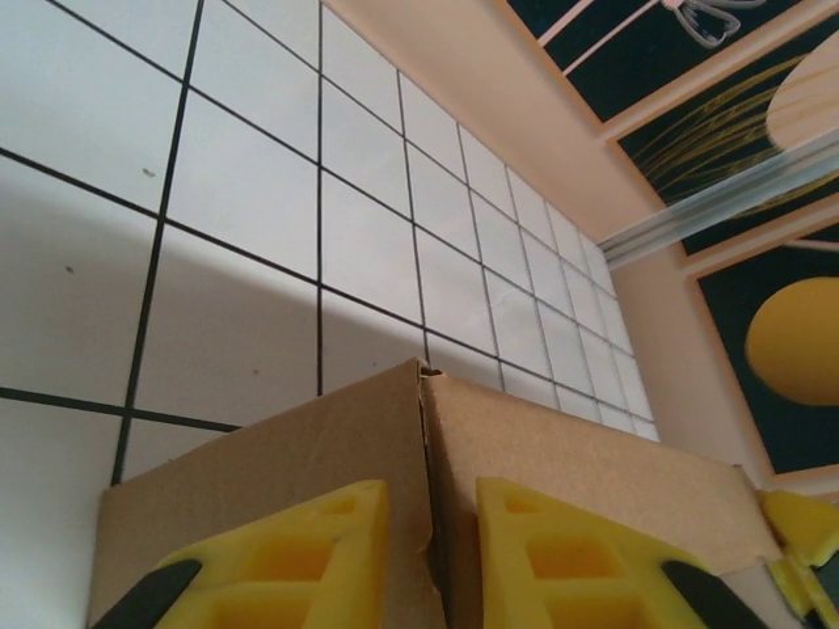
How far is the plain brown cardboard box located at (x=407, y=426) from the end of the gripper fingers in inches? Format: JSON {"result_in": 0.7}
